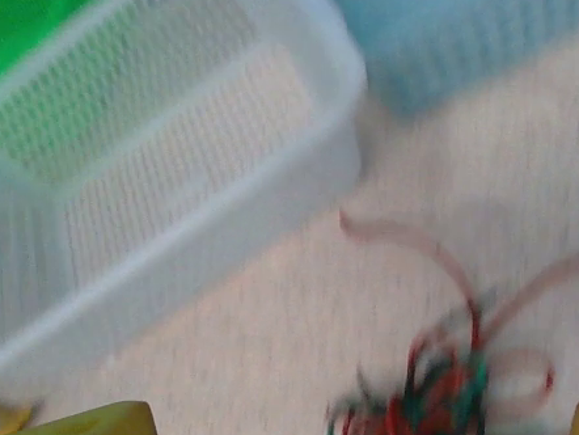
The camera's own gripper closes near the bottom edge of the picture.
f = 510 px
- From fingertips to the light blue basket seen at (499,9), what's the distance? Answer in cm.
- 28.1 centimetres.
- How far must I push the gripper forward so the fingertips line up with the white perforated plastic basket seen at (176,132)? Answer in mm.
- 389 millimetres.
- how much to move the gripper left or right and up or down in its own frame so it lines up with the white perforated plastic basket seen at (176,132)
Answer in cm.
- Left by 16.5 centimetres, down by 4.8 centimetres.
